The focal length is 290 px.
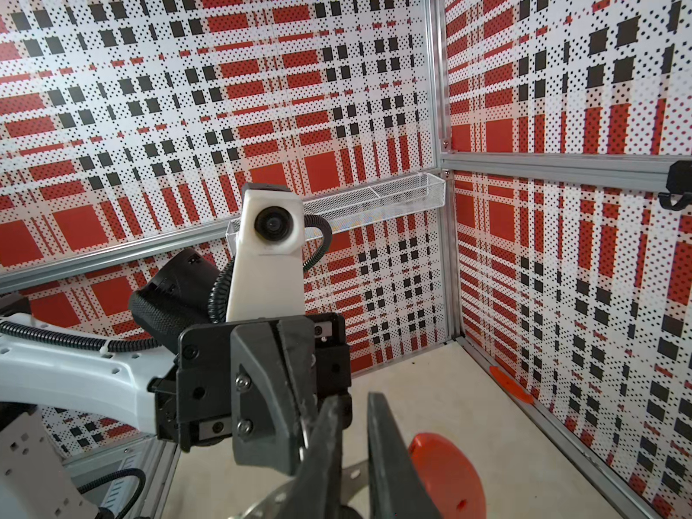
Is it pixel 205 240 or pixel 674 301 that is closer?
pixel 674 301

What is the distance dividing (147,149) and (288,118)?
0.272 m

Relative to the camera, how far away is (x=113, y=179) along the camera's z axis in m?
0.559

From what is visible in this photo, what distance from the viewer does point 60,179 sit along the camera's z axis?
0.541 m

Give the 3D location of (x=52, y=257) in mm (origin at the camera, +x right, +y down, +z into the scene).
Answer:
(-567, -3, 578)

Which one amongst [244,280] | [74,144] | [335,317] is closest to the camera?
[244,280]

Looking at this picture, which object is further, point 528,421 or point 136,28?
point 528,421

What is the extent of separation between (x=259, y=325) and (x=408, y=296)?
670 mm

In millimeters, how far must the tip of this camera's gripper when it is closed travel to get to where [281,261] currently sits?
106

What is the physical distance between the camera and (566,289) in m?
0.478

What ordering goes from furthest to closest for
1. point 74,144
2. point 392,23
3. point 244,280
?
point 392,23, point 74,144, point 244,280

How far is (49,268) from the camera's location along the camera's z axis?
1.834ft

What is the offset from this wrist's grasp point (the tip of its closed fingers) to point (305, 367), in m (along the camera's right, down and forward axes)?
(-0.021, -0.001, 0.045)

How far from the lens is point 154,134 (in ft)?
1.810

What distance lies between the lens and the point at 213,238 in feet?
1.996

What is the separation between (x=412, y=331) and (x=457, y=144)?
48.1 cm

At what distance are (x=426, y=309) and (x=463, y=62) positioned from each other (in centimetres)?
56.1

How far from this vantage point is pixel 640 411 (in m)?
0.418

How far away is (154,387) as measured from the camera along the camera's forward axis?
0.256 m

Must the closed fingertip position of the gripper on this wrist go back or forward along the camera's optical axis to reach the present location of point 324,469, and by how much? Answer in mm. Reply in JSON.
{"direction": "back", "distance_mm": 27}

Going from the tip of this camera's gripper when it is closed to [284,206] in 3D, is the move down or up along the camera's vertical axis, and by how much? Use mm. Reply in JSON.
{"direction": "up", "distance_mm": 76}

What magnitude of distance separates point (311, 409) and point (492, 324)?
695 millimetres

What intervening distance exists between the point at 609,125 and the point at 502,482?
520 mm

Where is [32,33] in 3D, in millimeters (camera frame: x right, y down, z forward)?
(-502, -339, 473)

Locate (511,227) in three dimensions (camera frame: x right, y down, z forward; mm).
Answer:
(321, -58, 554)

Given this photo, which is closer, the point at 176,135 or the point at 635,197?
the point at 635,197

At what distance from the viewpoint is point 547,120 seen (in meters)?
0.422
